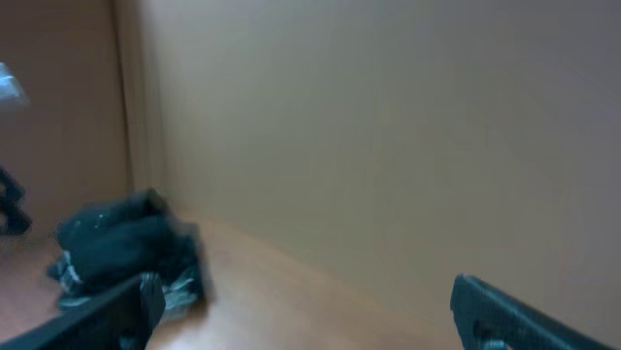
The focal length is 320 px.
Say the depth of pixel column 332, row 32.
The camera is 60.0 centimetres from pixel column 332, row 32.

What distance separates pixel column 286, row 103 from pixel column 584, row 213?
Roughly 55.5 centimetres in a straight line.

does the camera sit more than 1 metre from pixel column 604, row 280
No.

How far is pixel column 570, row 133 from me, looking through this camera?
It's roughly 43.7 centimetres from the lens.

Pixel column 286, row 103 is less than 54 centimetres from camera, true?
No.

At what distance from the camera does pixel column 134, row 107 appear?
Close to 97.8 centimetres.

